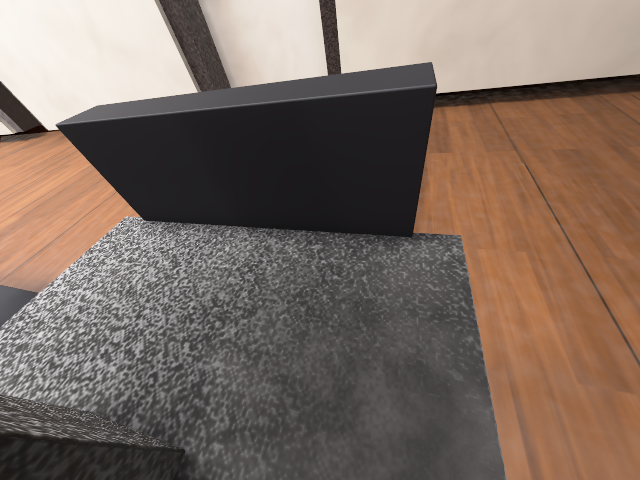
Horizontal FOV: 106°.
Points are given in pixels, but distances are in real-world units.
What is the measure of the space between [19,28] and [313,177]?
3.178 metres

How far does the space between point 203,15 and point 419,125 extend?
7.585 ft

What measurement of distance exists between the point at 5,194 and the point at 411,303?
292.0 cm

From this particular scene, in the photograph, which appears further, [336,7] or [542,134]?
[336,7]

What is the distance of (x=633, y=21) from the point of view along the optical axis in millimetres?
1103

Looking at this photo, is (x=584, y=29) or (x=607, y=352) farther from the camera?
(x=584, y=29)

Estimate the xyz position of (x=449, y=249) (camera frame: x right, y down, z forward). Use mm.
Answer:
(134, 10, 249)

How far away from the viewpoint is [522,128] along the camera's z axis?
123.8 cm

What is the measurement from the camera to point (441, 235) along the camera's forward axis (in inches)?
10.36

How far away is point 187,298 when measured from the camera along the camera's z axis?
10.29 inches

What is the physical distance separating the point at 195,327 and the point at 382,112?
25.4cm

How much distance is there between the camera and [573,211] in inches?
32.48

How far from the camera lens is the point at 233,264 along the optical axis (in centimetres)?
28.5

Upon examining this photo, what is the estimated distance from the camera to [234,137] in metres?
0.228

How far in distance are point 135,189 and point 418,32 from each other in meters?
1.643

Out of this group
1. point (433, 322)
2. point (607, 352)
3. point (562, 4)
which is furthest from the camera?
point (562, 4)

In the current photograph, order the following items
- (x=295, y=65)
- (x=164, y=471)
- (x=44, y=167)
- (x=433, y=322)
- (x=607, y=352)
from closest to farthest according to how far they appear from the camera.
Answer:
(x=164, y=471)
(x=433, y=322)
(x=607, y=352)
(x=295, y=65)
(x=44, y=167)

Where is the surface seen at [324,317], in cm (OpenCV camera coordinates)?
(0.4, 7.1, 22.0)

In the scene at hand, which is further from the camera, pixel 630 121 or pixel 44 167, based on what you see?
pixel 44 167

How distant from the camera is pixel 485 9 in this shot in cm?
118.5

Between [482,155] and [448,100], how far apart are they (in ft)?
2.452

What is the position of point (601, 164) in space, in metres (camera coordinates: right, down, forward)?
(1.127, -0.302, 0.960)

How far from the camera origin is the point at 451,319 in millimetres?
201
